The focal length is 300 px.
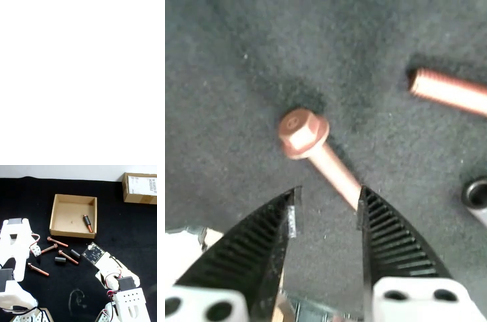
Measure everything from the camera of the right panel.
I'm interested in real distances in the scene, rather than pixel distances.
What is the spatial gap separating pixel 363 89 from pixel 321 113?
2.1 cm

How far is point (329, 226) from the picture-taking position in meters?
0.177

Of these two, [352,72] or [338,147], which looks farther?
[338,147]

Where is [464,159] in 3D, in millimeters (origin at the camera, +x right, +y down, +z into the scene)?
(56, -1, 124)

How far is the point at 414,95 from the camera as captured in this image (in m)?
0.107

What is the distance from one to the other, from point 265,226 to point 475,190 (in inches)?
3.52

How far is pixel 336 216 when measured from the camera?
16.9cm

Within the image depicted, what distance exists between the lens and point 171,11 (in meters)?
0.104

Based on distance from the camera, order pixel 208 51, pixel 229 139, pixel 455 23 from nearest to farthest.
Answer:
1. pixel 455 23
2. pixel 208 51
3. pixel 229 139

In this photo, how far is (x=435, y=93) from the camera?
0.325 feet

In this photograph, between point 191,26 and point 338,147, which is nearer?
point 191,26

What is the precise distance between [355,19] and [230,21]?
0.138ft

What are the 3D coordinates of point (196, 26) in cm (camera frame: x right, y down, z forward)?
(-4.5, -4.7, 10.6)

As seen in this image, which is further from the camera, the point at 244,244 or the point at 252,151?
the point at 252,151

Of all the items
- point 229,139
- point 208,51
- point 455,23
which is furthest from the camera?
point 229,139

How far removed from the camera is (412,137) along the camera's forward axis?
0.121 metres

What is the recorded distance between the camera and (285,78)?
11.3 centimetres

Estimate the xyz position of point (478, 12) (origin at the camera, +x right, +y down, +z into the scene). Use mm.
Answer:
(42, -41, 85)

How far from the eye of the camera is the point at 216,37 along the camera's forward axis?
4.20 inches

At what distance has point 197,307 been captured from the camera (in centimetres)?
6.9

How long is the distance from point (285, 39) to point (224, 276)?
0.248ft

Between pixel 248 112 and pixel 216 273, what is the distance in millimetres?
69
